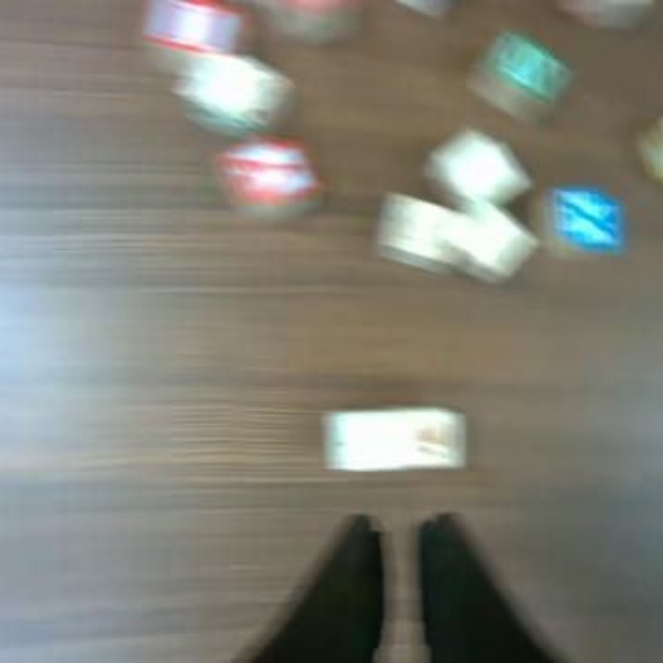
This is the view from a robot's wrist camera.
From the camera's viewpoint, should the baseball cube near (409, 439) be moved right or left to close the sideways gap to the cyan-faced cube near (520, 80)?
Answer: Right.
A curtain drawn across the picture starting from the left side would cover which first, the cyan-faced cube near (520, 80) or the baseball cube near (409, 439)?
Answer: The baseball cube.
